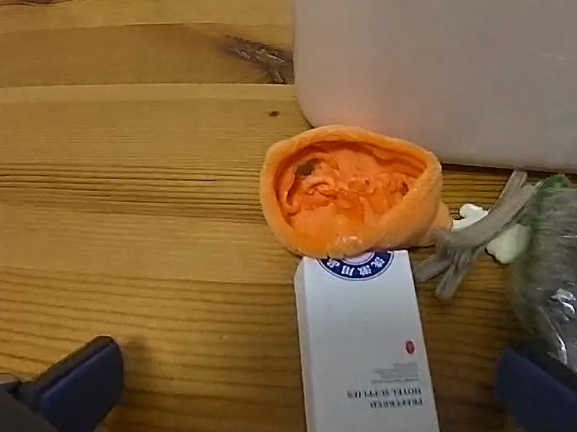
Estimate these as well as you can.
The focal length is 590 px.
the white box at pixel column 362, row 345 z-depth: 14.7 cm.
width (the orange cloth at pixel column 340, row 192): 5.3 cm.
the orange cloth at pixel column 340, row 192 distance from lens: 17.3 cm.
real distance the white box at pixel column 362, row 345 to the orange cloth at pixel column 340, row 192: 4.8 cm.
